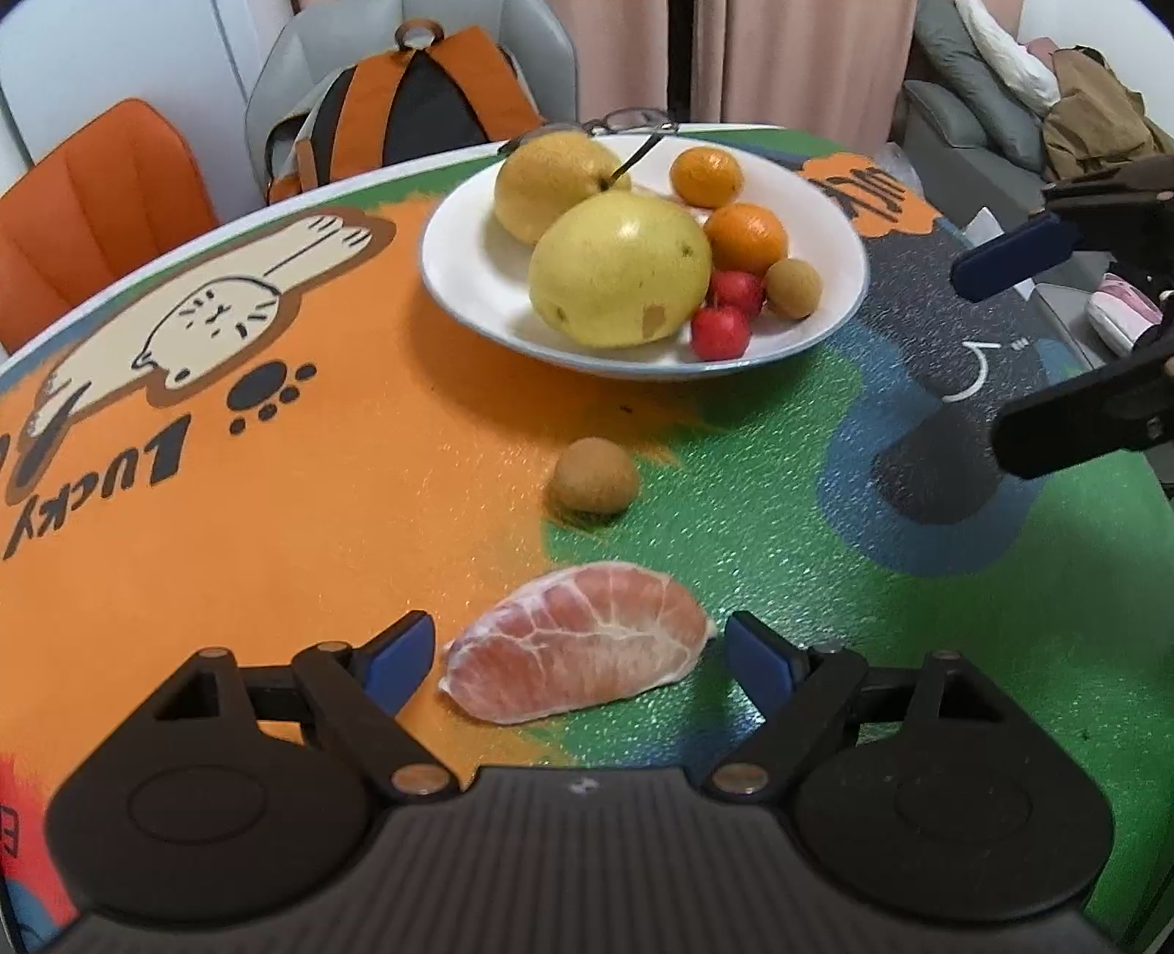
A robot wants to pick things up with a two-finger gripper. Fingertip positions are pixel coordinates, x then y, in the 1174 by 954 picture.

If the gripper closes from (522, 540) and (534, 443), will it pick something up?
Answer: No

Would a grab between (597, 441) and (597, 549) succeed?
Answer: Yes

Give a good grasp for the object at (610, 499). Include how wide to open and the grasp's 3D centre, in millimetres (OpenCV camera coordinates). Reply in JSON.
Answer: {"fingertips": [[536, 492], [659, 490]], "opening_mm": 42, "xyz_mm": [6, 1, 189]}

